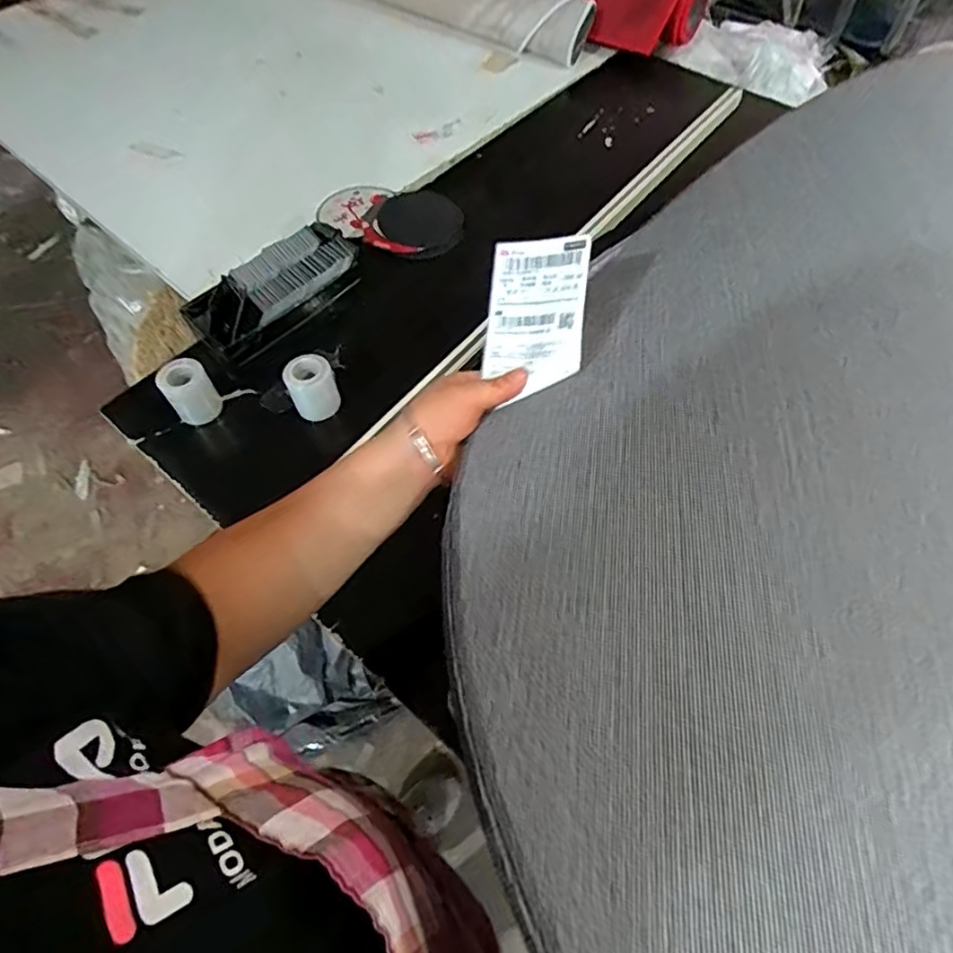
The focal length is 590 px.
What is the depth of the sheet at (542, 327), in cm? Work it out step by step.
Opposite edges: (542, 239), (528, 396)
Physical size ≈ 11.9 cm
Size in the image = √((542 − 528)² + (396 − 239)²) = 158 px
Distance from the camera = focal length × physical size ÷ size in the image = 590 × 11.9 ÷ 158 = 44.4 cm
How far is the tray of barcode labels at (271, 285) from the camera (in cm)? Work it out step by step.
Opposite edges: (203, 341), (352, 240)
Physical size ≈ 24.7 cm
Size in the image = √((352 − 203)² + (341 − 240)²) = 180 px
Distance from the camera = focal length × physical size ÷ size in the image = 590 × 24.7 ÷ 180 = 81.0 cm
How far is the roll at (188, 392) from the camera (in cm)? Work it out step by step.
Opposite edges: (170, 361), (209, 423)
Physical size ≈ 9.2 cm
Size in the image = √((209 − 170)² + (423 − 361)²) = 73 px
Distance from the camera = focal length × physical size ÷ size in the image = 590 × 9.2 ÷ 73 = 74.4 cm
